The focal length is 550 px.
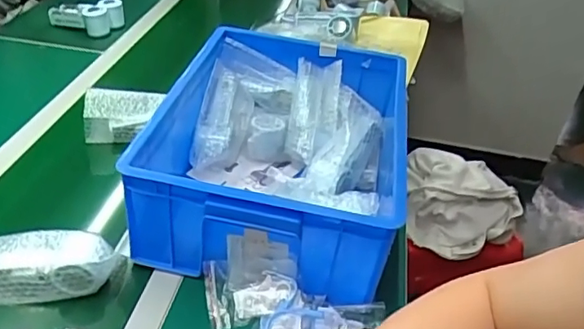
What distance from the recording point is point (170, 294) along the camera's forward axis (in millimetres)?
721

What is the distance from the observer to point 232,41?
38.85 inches

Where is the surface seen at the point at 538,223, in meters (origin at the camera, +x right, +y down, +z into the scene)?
(0.990, 0.236, 2.254)

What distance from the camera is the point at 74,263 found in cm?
66.4

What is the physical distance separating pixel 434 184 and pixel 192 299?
23.10 inches

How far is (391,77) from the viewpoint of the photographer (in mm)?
973

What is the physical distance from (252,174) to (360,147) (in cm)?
18.2

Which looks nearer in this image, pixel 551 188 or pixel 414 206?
pixel 414 206

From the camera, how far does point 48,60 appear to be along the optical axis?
1.272 m

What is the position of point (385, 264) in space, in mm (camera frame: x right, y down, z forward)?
(110, 118, 656)

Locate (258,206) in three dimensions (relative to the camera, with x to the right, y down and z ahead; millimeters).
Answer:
(-38, 48, 630)

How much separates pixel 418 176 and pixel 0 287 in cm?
80.6

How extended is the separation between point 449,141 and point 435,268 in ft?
4.367

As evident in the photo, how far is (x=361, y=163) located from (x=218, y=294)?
0.323 meters

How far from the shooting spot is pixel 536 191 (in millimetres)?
2209

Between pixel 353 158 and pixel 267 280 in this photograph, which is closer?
pixel 267 280

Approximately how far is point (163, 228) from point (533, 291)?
1.518 feet

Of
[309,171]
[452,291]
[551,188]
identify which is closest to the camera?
[452,291]

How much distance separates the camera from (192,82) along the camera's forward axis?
85.3 cm

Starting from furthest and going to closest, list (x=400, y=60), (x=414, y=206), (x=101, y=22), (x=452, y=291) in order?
(x=101, y=22)
(x=414, y=206)
(x=400, y=60)
(x=452, y=291)

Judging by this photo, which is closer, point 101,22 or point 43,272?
point 43,272

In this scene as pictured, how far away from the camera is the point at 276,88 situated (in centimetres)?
99.1

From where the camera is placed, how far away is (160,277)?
73.0 centimetres
